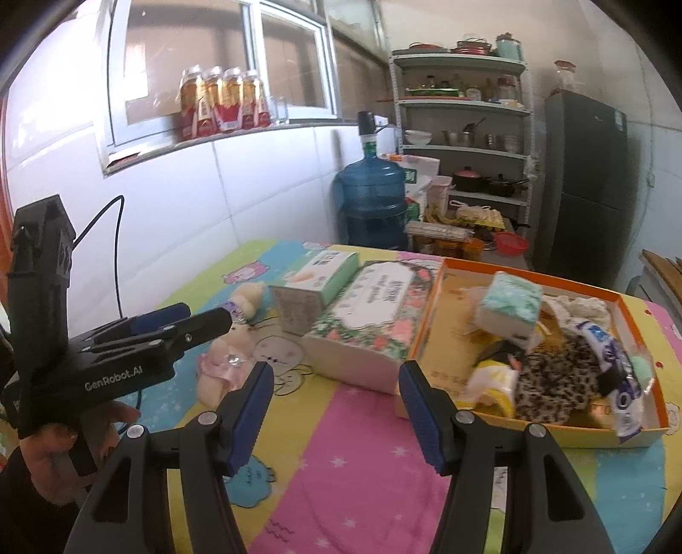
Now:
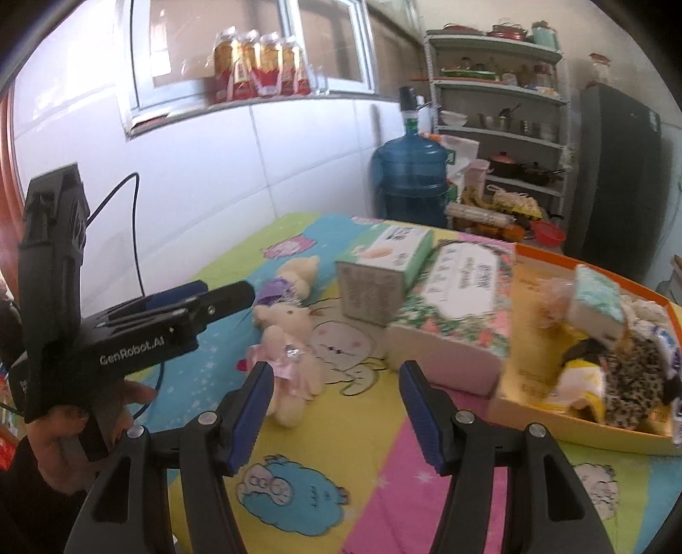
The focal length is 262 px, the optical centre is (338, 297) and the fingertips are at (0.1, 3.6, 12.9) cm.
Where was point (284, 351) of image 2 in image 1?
[227, 359]
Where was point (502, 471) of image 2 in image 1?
[410, 460]
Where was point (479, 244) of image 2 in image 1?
[400, 262]
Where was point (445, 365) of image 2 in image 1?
[353, 368]
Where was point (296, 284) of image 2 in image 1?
[242, 305]
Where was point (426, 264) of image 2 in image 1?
[347, 284]
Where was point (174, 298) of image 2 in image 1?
[155, 324]
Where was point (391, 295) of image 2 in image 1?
[314, 311]
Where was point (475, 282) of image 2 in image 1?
[383, 297]
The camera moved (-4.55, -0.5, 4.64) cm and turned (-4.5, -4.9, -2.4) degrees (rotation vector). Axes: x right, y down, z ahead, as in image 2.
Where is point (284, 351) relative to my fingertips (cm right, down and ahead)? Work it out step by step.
Same point in image 1: (227, 359)
Lens distortion: too large to triangulate
Depth by eye ≈ 18.2 cm
Right of the camera = (x − centre x) × depth / focal length = (284 − 338) × 18.2 / 262 = -3.8 cm
Down from the camera = (y − centre y) × depth / focal length = (351 − 297) × 18.2 / 262 = 3.8 cm
From the fingertips = (right, down, depth) − fingertips = (-3.8, 3.8, 18.2) − (0.1, 3.6, 12.9) = (-3.9, 0.2, 5.3) cm
Between the fingers? no
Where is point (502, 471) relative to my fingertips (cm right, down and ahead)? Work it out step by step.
Same point in image 1: (410, 460)
Lens distortion: too large to triangulate
Depth by eye ≈ 11.8 cm
Right of the camera ≈ 10.8 cm
Down from the camera ≈ 11.5 cm
From the fingertips = (right, down, depth) − fingertips = (10.8, 11.5, 11.8) − (0.1, 3.6, 12.9) = (10.7, 7.9, -1.1) cm
Between the fingers? no
